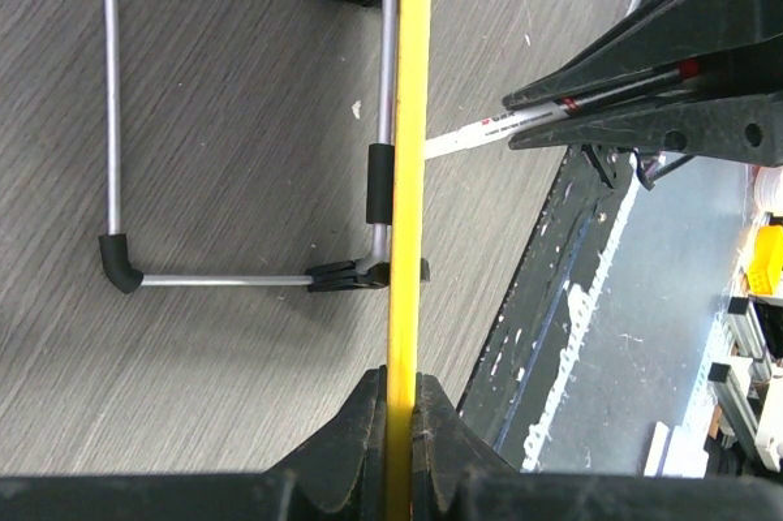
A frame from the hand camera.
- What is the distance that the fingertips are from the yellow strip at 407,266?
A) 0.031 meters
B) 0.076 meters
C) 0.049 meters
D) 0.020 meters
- C
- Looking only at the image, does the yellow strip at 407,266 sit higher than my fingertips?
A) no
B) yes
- B
